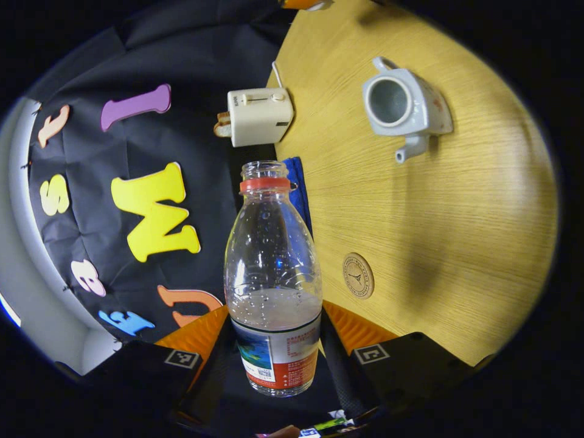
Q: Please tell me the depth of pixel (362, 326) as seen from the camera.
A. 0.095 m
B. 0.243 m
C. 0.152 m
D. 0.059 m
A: A
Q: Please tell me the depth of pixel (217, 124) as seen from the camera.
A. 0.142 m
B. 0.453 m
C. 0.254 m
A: B
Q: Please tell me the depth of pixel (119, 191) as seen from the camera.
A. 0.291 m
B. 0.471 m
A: B
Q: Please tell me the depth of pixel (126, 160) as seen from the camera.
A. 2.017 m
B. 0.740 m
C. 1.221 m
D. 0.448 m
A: D
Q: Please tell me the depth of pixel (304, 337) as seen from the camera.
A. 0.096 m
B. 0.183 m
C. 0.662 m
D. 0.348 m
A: A
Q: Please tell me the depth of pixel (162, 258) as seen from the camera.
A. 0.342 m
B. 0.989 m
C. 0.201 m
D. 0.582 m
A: D
